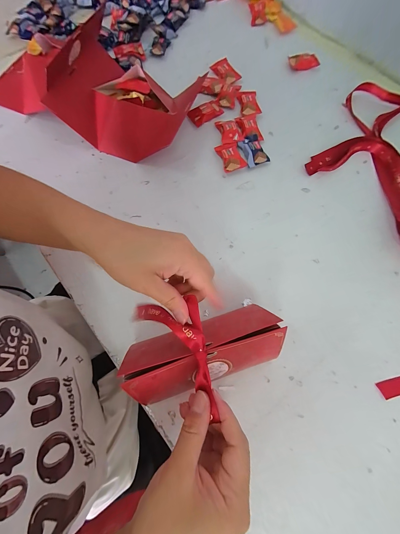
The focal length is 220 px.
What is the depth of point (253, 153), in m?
0.362
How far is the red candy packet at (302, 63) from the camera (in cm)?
44.0
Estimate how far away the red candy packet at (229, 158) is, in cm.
36.4
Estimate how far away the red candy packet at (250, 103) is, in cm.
40.3
